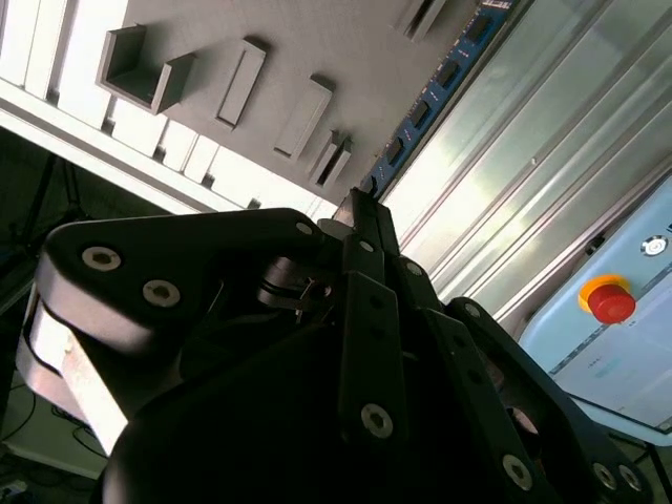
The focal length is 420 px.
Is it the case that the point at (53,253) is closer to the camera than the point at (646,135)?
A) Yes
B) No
A)
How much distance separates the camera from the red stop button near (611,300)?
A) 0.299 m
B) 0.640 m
A)
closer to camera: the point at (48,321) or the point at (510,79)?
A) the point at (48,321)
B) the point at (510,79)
A)
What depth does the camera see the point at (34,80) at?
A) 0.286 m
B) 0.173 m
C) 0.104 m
A)
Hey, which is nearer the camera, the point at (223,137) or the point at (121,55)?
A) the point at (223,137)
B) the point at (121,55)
B)
